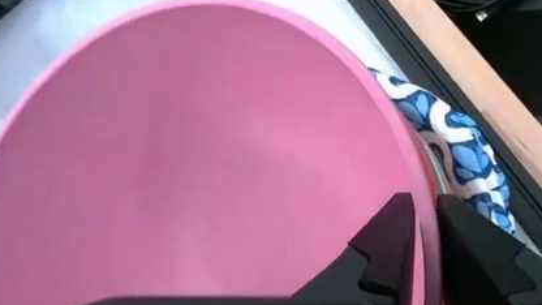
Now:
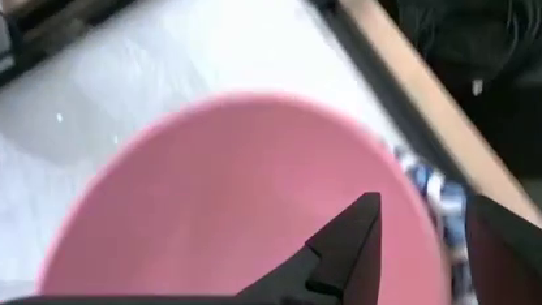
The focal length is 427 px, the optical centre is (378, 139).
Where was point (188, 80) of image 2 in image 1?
hidden
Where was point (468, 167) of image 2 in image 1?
[473, 95]
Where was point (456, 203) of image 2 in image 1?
[461, 135]
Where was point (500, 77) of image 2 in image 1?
[506, 2]
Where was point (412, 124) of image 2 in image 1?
[408, 52]
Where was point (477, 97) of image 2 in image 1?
[481, 26]
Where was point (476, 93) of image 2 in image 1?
[480, 22]
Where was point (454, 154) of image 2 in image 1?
[456, 82]
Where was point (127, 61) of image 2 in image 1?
[92, 8]
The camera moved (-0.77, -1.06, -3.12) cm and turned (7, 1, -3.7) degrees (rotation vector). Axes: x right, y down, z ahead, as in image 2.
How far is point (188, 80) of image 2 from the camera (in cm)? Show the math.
Same point in image 1: hidden, so can't triangulate
Depth ≈ 39.0 cm
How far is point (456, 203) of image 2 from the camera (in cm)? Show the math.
Same point in image 1: (461, 135)
Lens distortion: small
With the camera's turn undone = (461, 135) rotated by (-7, -1, 3.7) degrees = (452, 192)
Disparity in y = 192 - 203 = -11 px
Pixels from centre = 192 - 139 = 53 px
Depth = (focal length × move down - pixels from centre × move ahead) / disparity = (427 × (-1.06) - 53 × (-3.12)) / (-11) = (-452.62 - (-165.36)) / (-11) = -287.26 / (-11) = 26.1 cm
